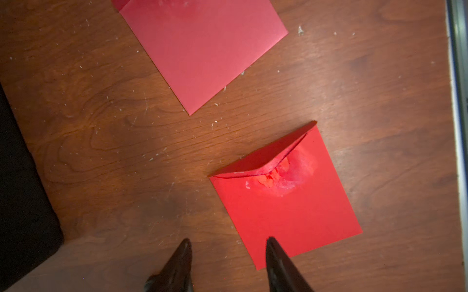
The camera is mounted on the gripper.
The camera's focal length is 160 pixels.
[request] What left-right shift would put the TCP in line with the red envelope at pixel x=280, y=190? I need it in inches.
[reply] 2.0 in right
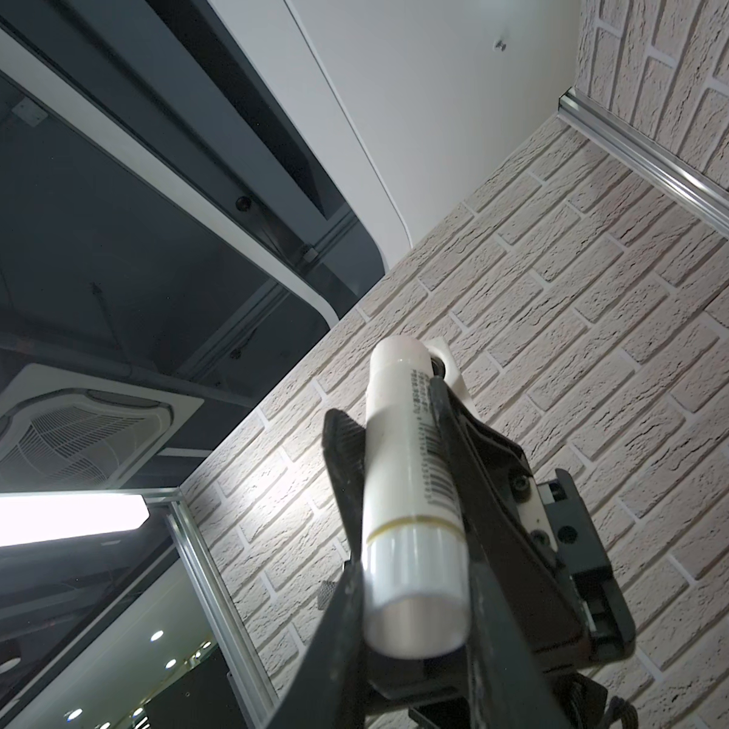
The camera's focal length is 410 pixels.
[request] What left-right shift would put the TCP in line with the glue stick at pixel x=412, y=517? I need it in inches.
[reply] 0.1 in left
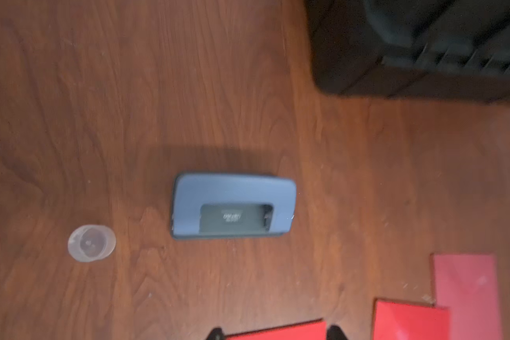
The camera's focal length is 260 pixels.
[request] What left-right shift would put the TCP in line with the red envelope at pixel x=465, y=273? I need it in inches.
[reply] 9.8 in right
